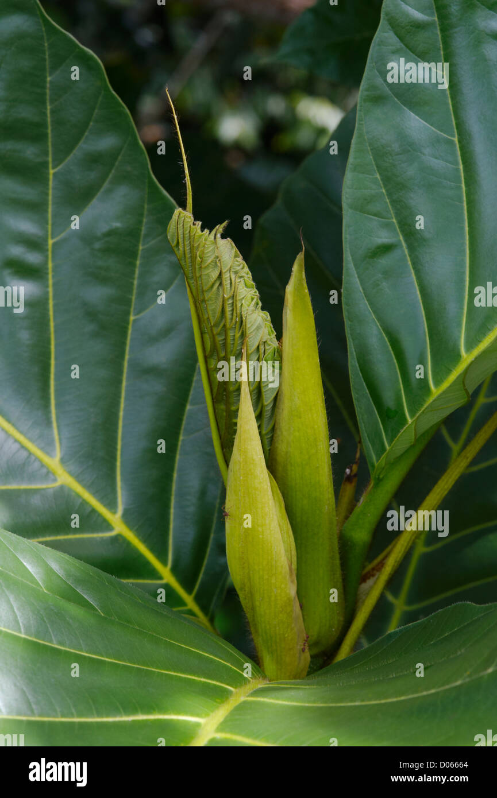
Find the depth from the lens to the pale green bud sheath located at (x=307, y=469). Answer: 0.46 m
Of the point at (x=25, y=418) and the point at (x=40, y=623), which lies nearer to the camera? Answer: the point at (x=40, y=623)
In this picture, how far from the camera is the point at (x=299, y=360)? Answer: 0.45 m
